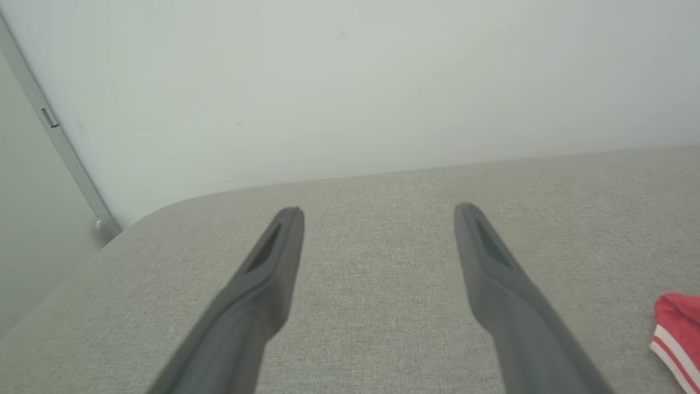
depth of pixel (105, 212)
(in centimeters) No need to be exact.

86 cm or so.

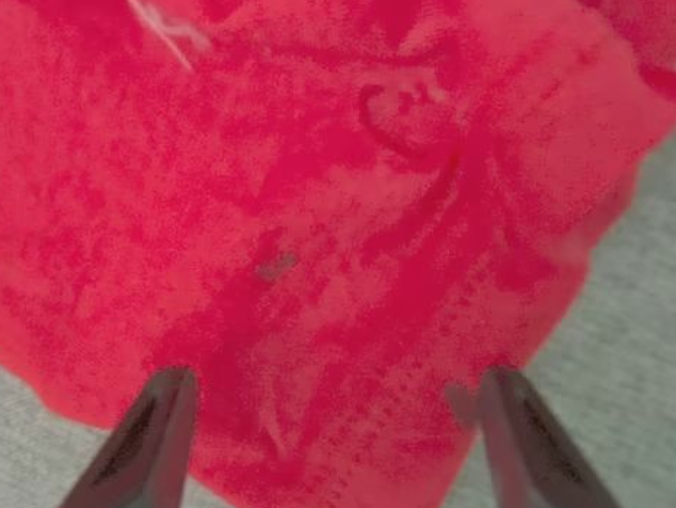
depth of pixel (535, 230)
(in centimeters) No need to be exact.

11 cm or so.

